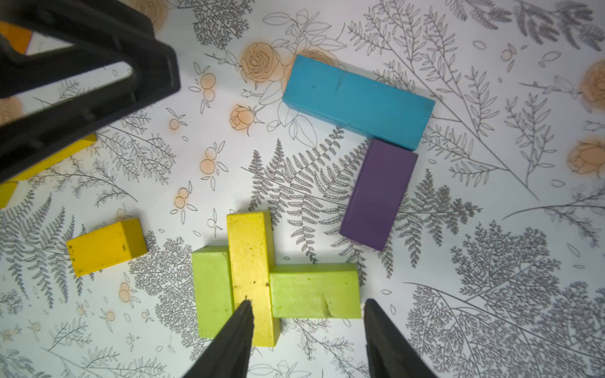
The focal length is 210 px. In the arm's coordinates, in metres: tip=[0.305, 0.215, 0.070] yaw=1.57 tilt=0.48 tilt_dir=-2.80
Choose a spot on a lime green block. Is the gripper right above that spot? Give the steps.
Lime green block: at (314, 290)
Spot straight below the gripper: (318, 271)
Error right in the image ≈ -0.003 m
Error up in the image ≈ -0.012 m
Image right, in the arm's axes = (cos(yaw), sin(yaw)) = (cos(1.57), sin(1.57)) = (0.001, 1.000)
Image up, in the arm's axes = (-sin(yaw), cos(yaw)) = (-1.000, 0.001)
Move = error right × image right + error up × image up = -0.003 × (0.001, 1.000) + (-0.012) × (-1.000, 0.001) = (0.012, -0.003) m
Goal = tip + move = (0.305, 0.215) + (0.012, -0.003) = (0.317, 0.212) m
Distance to move = √(0.012² + (-0.003)²) = 0.012 m
Lined up (within 0.02 m)? 0.012 < 0.02, so yes
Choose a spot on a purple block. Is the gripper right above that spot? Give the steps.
Purple block: at (387, 167)
Spot straight below the gripper: (318, 271)
Error right in the image ≈ 0.042 m
Error up in the image ≈ 0.064 m
Image right, in the arm's axes = (cos(yaw), sin(yaw)) = (cos(1.57), sin(1.57)) = (0.001, 1.000)
Image up, in the arm's axes = (-sin(yaw), cos(yaw)) = (-1.000, 0.001)
Move = error right × image right + error up × image up = 0.042 × (0.001, 1.000) + 0.064 × (-1.000, 0.001) = (-0.064, 0.042) m
Goal = tip + move = (0.305, 0.215) + (-0.064, 0.042) = (0.241, 0.257) m
Distance to move = √((-0.064)² + 0.042²) = 0.077 m
Lined up (within 0.02 m)? 0.077 ≥ 0.02, so no
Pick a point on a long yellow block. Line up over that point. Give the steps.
Long yellow block: at (249, 226)
Spot straight below the gripper: (318, 271)
Error right in the image ≈ -0.049 m
Error up in the image ≈ 0.027 m
Image right, in the arm's axes = (cos(yaw), sin(yaw)) = (cos(1.57), sin(1.57)) = (0.001, 1.000)
Image up, in the arm's axes = (-sin(yaw), cos(yaw)) = (-1.000, 0.001)
Move = error right × image right + error up × image up = -0.049 × (0.001, 1.000) + 0.027 × (-1.000, 0.001) = (-0.027, -0.049) m
Goal = tip + move = (0.305, 0.215) + (-0.027, -0.049) = (0.278, 0.166) m
Distance to move = √((-0.027)² + (-0.049)²) = 0.056 m
Already lined up (within 0.02 m)? 0.056 ≥ 0.02, so no
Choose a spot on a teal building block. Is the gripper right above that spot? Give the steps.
Teal building block: at (383, 112)
Spot straight below the gripper: (318, 271)
Error right in the image ≈ 0.039 m
Error up in the image ≈ 0.095 m
Image right, in the arm's axes = (cos(yaw), sin(yaw)) = (cos(1.57), sin(1.57)) = (0.001, 1.000)
Image up, in the arm's axes = (-sin(yaw), cos(yaw)) = (-1.000, 0.001)
Move = error right × image right + error up × image up = 0.039 × (0.001, 1.000) + 0.095 × (-1.000, 0.001) = (-0.095, 0.039) m
Goal = tip + move = (0.305, 0.215) + (-0.095, 0.039) = (0.210, 0.254) m
Distance to move = √((-0.095)² + 0.039²) = 0.103 m
Lined up (within 0.02 m)? 0.103 ≥ 0.02, so no
